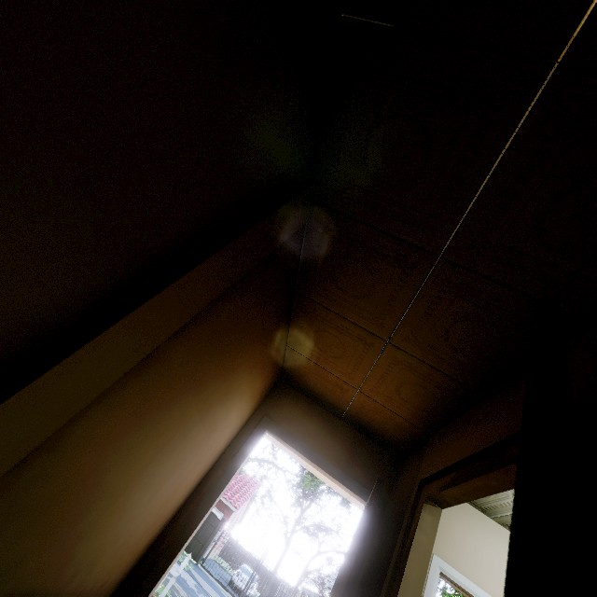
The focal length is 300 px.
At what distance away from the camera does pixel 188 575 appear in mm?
14844

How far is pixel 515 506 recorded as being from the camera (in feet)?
2.11

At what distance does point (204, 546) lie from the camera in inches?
739

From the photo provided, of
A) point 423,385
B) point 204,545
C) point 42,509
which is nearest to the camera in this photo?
point 42,509

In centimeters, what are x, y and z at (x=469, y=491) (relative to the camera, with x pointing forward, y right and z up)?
(211, 121, -136)

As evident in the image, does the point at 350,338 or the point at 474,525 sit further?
the point at 474,525

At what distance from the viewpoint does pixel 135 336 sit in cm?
127

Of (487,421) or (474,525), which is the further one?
(474,525)

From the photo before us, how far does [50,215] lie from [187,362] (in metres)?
1.20

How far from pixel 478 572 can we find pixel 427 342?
2786 millimetres

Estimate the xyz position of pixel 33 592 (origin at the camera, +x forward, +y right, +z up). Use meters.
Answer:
(1.62, -1.44, -1.60)

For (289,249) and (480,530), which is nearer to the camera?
(289,249)

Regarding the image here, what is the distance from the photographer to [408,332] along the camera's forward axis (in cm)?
247

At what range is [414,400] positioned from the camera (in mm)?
2963

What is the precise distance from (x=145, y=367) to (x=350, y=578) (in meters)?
3.17

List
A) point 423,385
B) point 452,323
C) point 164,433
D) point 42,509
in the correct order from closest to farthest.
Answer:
point 42,509
point 164,433
point 452,323
point 423,385

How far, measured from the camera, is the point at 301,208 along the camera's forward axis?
207 centimetres

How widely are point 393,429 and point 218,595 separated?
1924 centimetres

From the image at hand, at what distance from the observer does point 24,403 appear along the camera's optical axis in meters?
0.98

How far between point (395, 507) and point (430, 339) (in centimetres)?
201

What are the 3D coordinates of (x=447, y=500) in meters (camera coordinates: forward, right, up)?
(2.37, 1.18, -1.60)

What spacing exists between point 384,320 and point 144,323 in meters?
1.88

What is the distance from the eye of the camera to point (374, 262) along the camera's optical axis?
2238 millimetres
